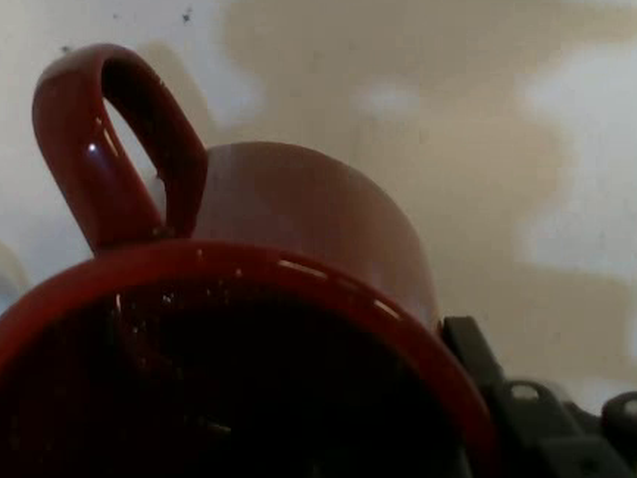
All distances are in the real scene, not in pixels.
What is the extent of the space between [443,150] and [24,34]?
0.139m

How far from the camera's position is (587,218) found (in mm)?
263

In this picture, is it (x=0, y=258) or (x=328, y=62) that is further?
(x=0, y=258)

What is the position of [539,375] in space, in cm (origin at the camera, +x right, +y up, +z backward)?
(6.7, -4.2, -27.7)

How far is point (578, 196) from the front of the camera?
26.2 centimetres

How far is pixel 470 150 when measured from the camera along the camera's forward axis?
0.265 meters

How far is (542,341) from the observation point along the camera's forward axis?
0.275m

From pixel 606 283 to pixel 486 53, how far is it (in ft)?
0.250

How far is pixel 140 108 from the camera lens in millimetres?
163

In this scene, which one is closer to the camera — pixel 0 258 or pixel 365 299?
pixel 365 299

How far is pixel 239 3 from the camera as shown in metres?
0.267

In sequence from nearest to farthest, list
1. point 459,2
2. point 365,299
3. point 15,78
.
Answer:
1. point 365,299
2. point 459,2
3. point 15,78

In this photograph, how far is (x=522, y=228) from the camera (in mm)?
267

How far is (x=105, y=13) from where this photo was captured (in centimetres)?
27.6

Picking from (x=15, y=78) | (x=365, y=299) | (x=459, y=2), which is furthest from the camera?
(x=15, y=78)

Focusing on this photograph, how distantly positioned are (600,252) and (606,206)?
14 mm

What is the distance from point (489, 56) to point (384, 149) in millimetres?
40

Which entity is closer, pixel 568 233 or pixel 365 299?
pixel 365 299

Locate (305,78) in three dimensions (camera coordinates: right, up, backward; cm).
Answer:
(-0.4, 4.9, -26.8)

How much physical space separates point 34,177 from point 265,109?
8.3cm

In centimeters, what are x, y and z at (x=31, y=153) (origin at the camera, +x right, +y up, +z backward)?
(-9.5, 2.8, -29.2)

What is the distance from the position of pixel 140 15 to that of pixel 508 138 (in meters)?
0.118

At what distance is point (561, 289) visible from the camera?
10.63 inches
